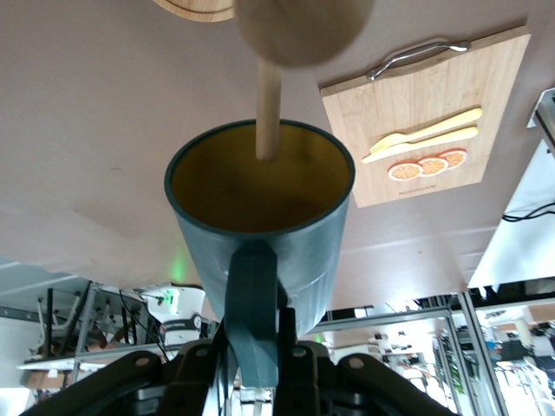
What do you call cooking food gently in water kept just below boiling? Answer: Simmering
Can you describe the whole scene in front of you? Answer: A gripper at the bottom of the view is by the handle of a blue-grey mug, with a wooden utensil with a rounded end in line with the mug's opening. A wooden board with a metal handle lies on a plain surface, holding two wooden utensils and three orange citrus slices. The view looks upside down, with a cluttered room of metal frames and equipment along the lower part.
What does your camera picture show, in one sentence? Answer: It shows a gripper at the handle of a blue-grey mug near a wooden utensil, with a wooden board holding citrus slices and utensils on the surface beyond.
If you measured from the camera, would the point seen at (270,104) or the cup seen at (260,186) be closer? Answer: point seen at (270,104)
